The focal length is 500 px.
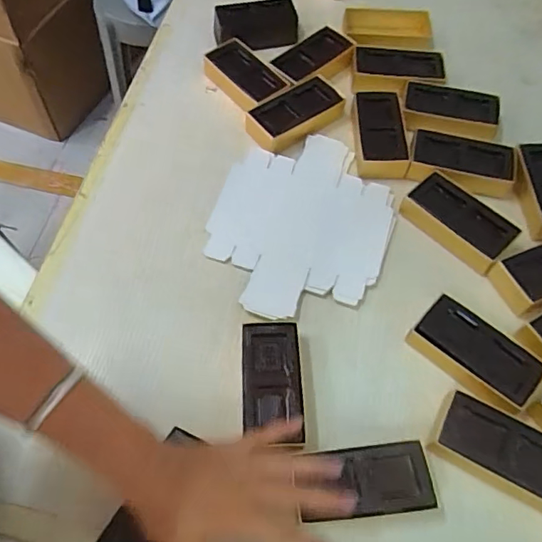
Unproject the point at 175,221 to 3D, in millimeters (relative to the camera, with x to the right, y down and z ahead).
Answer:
(-109, -57, 567)

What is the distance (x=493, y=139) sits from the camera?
0.602 m

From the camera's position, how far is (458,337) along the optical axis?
480 mm

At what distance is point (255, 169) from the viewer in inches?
23.30

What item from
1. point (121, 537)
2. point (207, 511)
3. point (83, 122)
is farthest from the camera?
point (83, 122)

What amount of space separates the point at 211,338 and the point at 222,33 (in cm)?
43.6

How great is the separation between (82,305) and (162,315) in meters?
0.087

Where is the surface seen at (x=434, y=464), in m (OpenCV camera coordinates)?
(0.143, 0.170, 0.447)

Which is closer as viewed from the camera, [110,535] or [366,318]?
[110,535]

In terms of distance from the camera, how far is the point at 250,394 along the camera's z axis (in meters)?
0.450

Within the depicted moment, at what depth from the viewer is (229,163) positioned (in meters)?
0.596

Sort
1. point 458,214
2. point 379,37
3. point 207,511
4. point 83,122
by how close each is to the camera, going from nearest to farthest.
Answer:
point 207,511 < point 458,214 < point 379,37 < point 83,122

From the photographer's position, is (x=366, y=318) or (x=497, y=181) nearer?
(x=366, y=318)

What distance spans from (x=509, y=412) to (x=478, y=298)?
0.120 m

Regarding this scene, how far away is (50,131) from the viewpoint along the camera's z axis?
148.4cm

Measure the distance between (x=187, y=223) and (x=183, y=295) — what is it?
89mm

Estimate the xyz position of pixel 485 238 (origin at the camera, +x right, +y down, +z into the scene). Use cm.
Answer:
(22.7, -3.5, 54.8)

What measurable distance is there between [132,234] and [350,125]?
1.013 feet

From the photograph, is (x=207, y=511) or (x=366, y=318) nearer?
(x=207, y=511)

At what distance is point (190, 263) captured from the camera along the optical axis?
540mm

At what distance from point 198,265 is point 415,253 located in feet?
0.768

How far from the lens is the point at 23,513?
1.368ft

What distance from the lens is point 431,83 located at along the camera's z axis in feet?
2.099
